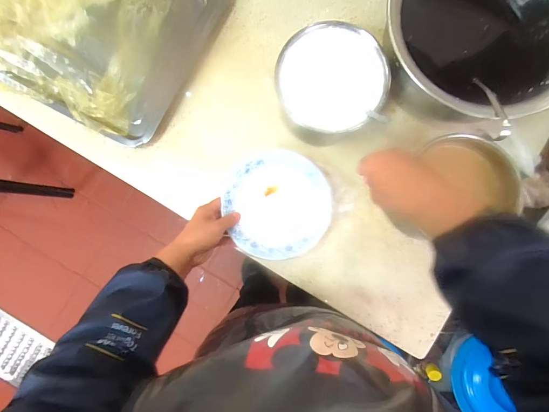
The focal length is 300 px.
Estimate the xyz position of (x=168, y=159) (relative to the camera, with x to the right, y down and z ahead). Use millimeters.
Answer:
(-187, -82, 530)

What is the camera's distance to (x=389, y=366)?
25.4 centimetres

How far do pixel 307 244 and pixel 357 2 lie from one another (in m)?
0.434

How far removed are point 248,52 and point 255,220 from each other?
0.299 m

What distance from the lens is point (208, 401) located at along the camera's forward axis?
204 mm

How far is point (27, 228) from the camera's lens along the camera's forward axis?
137.5 cm

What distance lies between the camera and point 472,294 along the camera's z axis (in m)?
0.243

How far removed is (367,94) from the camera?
0.414 meters

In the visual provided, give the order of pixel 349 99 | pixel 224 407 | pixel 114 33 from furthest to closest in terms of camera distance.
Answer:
pixel 114 33, pixel 349 99, pixel 224 407

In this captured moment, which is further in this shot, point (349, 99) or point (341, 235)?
point (341, 235)

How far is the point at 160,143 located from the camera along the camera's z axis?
0.524m

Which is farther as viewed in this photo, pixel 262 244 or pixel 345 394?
pixel 262 244

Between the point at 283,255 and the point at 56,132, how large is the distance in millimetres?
431

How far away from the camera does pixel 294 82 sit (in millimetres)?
418

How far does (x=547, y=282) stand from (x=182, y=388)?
10.75 inches

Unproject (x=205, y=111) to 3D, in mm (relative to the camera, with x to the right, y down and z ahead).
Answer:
(-122, -166, 531)

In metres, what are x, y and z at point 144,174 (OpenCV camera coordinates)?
(-0.227, -0.054, 0.525)

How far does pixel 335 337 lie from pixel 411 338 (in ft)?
0.926

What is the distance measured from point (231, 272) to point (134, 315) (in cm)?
105.8

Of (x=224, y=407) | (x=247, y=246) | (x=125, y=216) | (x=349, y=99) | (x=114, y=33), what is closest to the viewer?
(x=224, y=407)

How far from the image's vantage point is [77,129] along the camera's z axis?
0.494m

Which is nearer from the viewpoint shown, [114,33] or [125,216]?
[114,33]

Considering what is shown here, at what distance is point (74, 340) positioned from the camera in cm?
30.6
